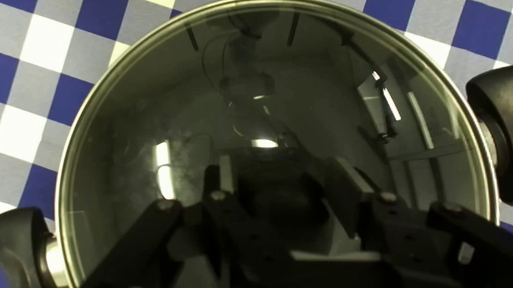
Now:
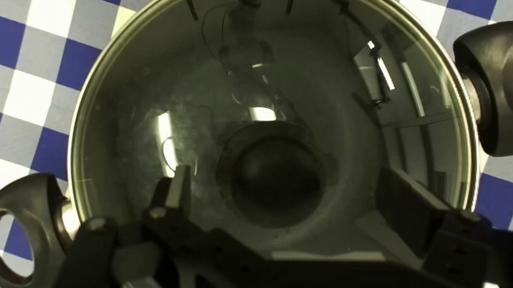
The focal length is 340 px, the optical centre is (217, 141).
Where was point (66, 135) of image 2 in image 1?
[55, 172]
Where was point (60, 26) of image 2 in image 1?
[54, 61]
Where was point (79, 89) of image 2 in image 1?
[70, 124]
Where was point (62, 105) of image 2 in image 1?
[53, 141]
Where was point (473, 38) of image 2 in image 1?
[487, 80]
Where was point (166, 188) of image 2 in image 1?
moved
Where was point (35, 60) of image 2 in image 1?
[27, 95]
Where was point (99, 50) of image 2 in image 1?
[93, 84]
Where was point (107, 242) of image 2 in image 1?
on the gripper
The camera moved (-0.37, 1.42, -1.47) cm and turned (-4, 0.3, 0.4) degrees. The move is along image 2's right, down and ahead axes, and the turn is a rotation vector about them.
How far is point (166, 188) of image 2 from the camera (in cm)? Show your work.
In image 1: it moved, so can't triangulate
Depth ≈ 13.6 cm
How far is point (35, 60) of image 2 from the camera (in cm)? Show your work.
In image 1: (27, 95)
Lens distortion: small
Without the rotation = (27, 95) rotated by (4, -0.3, -0.4) degrees = (22, 72)
Shift in x = 22 - 35 = -13 px
Pixels from centre = 22 - 217 = -195 px
Depth = (focal length × move right - pixels from centre × move ahead) / shift = (340 × (-0.37) - (-195) × (-1.47)) / (-13) = (-125.8 - 286.65) / (-13) = -412.45 / (-13) = 31.7 cm
